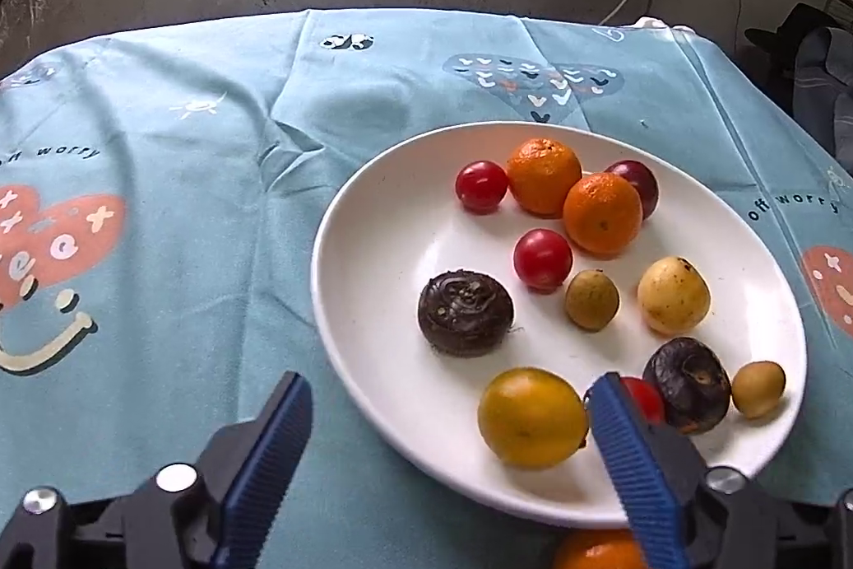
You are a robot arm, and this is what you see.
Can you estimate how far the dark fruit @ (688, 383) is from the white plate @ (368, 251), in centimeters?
16.4 centimeters.

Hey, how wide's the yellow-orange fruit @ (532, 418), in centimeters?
3.8 centimeters.

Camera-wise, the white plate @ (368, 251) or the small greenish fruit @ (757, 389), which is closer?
The small greenish fruit.

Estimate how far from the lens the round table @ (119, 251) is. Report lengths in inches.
9.3 inches.

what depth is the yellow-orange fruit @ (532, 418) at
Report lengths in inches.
6.7 inches.

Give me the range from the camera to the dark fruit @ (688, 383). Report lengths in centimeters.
19.4 centimeters.

